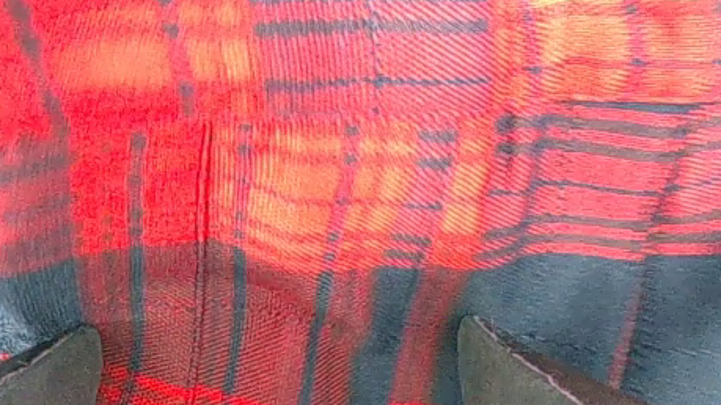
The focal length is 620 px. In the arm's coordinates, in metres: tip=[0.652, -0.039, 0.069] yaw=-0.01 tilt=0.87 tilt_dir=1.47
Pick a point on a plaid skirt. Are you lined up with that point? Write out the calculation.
Plaid skirt: pixel (314, 145)
Going straight down, the gripper lands at: (278, 337)
Error right in the picture ≈ 0.009 m
Error up in the picture ≈ 0.044 m
Picture right, in the arm's axes = (cos(yaw), sin(yaw)) = (cos(-0.01), sin(-0.01)) = (1.000, -0.010)
Picture up, in the arm's axes = (-sin(yaw), cos(yaw)) = (0.010, 1.000)
Move = error right × picture right + error up × picture up = 0.009 × (1.000, -0.010) + 0.044 × (0.010, 1.000) = (0.009, 0.044) m
New position = tip + move = (0.652, -0.039) + (0.009, 0.044) = (0.661, 0.005) m
Distance to move = √(0.009² + 0.044²) = 0.045 m
Lined up (within 0.02 m)? 0.045 ≥ 0.02, so no
